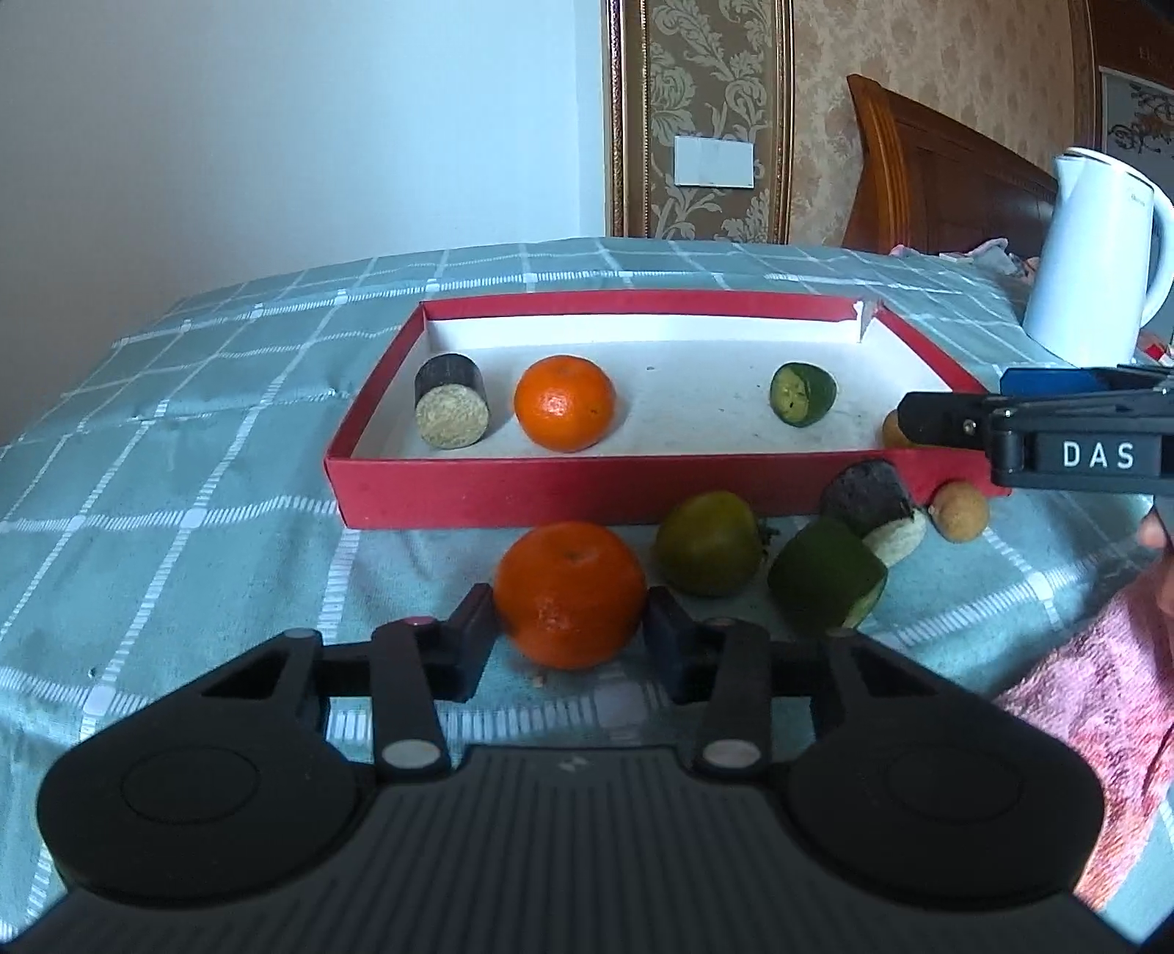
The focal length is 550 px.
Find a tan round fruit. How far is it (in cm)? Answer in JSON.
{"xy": [960, 511], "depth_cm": 17.8}
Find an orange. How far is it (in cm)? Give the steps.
Location: (569, 584)
Edge pixels: (494, 595), (645, 595)
Size in the image = 645 - 494 = 151 px
Actual size ≈ 4.1 cm
Depth = focal length * actual size / size in the image = 550 * 4.1 / 151 = 14.9 cm
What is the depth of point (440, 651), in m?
0.103
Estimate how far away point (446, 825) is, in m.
0.048
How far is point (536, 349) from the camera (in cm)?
33.7
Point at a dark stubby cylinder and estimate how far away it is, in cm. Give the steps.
Location: (450, 389)
Edge pixels: (414, 407), (485, 395)
Size in the image = sqrt((485 - 414)^2 + (407 - 395)^2) = 72 px
Actual size ≈ 3.2 cm
Depth = focal length * actual size / size in the image = 550 * 3.2 / 72 = 24.4 cm
